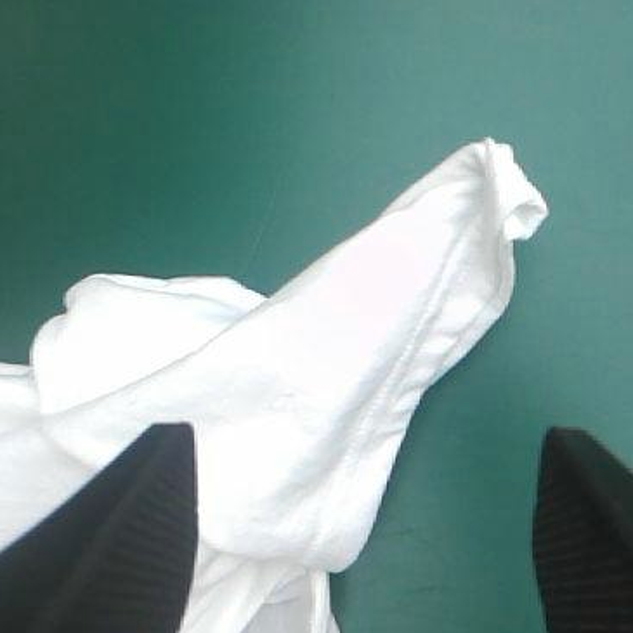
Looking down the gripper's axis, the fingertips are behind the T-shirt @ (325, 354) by 17.1 cm.
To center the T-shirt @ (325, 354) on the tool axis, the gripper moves 1.3 cm left and 6.6 cm down.
